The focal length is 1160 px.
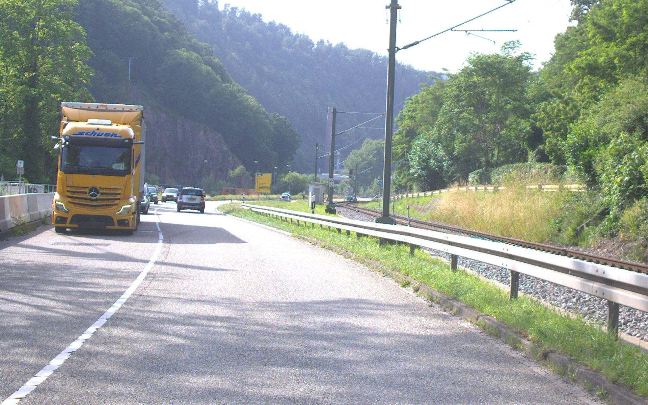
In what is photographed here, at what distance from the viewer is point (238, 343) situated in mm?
11335

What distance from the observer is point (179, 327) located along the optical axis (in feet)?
41.6

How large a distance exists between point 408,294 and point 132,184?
19804mm

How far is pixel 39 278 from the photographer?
18.7m

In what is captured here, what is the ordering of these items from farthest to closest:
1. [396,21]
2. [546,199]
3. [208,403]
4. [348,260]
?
[546,199] → [396,21] → [348,260] → [208,403]

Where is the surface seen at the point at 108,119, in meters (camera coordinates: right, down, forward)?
(-6.77, -2.47, 36.67)

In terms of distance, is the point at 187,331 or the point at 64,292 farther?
the point at 64,292

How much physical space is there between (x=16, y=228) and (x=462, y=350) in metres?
22.7

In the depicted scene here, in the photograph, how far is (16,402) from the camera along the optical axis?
27.2 feet

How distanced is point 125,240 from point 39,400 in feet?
74.3

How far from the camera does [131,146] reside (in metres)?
37.4

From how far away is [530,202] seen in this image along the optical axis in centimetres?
4499

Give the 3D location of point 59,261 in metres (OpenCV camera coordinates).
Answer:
(-5.14, 1.22, 22.67)

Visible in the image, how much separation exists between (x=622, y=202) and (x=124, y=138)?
15.3 meters

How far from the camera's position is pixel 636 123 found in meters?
42.4

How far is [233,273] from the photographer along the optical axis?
20416mm

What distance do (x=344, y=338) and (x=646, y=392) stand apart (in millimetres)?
4451

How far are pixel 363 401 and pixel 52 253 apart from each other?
57.5 ft

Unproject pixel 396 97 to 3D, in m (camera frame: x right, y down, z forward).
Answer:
(2.23, -3.03, 34.86)

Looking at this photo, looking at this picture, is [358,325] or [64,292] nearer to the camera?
[358,325]

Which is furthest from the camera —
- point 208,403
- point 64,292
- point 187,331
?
point 64,292

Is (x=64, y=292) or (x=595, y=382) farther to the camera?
(x=64, y=292)

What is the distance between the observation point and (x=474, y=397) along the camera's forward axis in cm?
866
